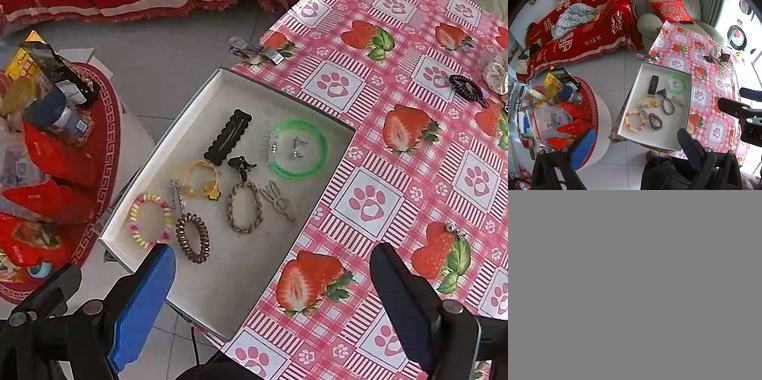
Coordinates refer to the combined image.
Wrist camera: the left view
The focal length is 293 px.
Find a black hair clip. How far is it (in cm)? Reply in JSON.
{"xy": [227, 140], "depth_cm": 37.7}
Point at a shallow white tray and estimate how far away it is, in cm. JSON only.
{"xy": [263, 266], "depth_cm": 32.8}
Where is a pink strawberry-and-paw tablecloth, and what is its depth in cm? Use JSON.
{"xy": [422, 151], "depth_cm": 36.2}
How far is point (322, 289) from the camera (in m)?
0.320
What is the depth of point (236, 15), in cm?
116.6
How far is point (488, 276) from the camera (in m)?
0.297
